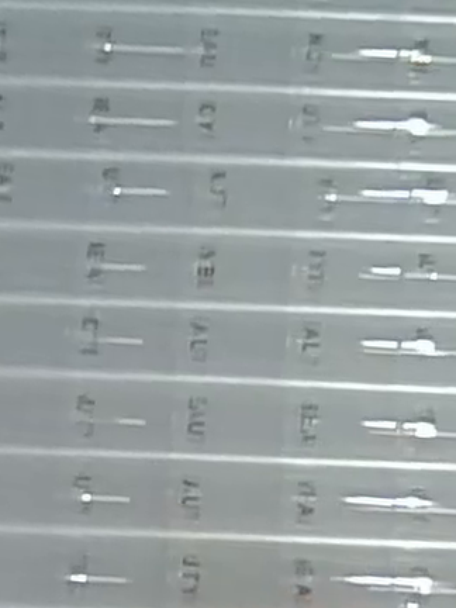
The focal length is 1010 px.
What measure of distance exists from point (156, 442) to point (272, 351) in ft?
0.164

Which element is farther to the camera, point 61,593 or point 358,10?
point 358,10

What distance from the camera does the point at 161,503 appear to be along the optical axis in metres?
0.338

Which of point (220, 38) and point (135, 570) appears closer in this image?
point (135, 570)

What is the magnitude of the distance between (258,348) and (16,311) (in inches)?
3.31

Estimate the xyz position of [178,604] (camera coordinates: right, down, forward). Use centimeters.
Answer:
(-1.6, 9.9, 33.0)

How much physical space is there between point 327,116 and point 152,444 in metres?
0.132

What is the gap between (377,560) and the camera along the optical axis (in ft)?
1.099

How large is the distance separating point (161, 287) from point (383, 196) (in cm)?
8.5

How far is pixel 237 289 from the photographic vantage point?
352 mm

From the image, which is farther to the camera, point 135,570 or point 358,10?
point 358,10

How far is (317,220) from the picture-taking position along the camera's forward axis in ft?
1.173

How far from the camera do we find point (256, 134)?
0.365m

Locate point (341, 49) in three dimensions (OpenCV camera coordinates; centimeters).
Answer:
(4.0, -9.0, 36.7)

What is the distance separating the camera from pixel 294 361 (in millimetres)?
345

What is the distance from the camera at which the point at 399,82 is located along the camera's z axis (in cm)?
36.8

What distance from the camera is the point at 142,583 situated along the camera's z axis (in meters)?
0.331

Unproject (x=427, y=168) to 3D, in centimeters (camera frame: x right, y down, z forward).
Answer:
(7.1, -4.8, 36.3)

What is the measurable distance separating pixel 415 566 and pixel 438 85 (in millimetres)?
169

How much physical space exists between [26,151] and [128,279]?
0.060 metres

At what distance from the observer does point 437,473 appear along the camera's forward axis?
0.340 m
